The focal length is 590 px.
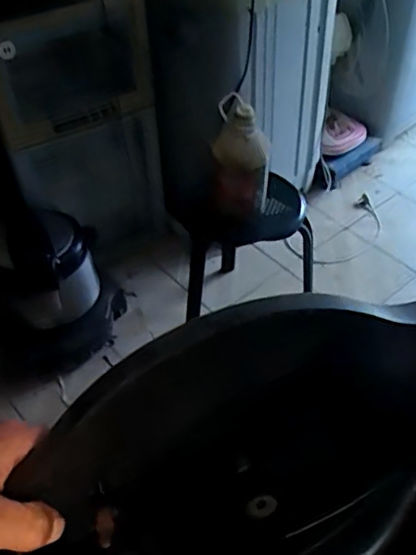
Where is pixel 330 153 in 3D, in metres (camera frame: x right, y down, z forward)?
(0.388, -0.393, 1.868)

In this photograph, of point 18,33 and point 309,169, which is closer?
point 18,33

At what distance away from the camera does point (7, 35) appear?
1.175 meters

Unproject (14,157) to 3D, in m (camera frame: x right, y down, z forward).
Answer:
(-0.442, -0.274, 1.379)

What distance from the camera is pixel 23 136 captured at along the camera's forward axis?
53.35 inches

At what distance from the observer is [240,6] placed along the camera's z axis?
49.50 inches

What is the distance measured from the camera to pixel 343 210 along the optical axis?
1.867 metres

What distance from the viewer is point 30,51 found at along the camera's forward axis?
1233 millimetres

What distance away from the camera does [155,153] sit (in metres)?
1.579

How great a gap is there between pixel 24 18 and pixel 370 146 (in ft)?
3.928

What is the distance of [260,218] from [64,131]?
49.1cm

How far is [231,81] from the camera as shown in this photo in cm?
137.9

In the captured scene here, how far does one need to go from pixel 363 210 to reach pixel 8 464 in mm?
1691

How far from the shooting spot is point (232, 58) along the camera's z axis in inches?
52.85

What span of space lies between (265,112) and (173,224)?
423 mm

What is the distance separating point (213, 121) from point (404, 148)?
928mm

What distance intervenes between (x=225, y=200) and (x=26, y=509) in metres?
0.999

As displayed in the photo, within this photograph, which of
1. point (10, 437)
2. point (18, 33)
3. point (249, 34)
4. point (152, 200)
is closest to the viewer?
point (10, 437)

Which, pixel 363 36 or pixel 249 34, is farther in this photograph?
pixel 363 36

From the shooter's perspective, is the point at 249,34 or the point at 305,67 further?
the point at 305,67

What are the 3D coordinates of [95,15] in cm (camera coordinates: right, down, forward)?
(-22.4, -52.5, 120.5)

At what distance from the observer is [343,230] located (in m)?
1.836

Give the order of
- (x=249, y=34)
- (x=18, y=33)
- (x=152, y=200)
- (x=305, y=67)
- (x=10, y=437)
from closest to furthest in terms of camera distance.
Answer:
1. (x=10, y=437)
2. (x=18, y=33)
3. (x=249, y=34)
4. (x=305, y=67)
5. (x=152, y=200)
